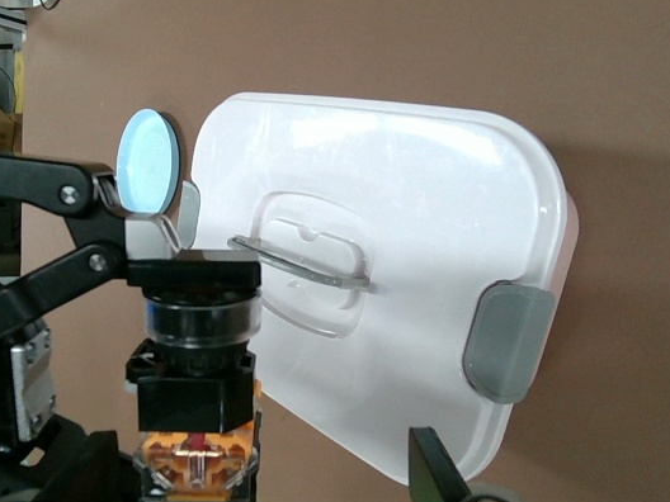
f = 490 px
What's the offset between my fingertips and the switch at (194, 372), per axis of my own frame, in mm? Positive means right and up and forward. [-19, +29, -17]
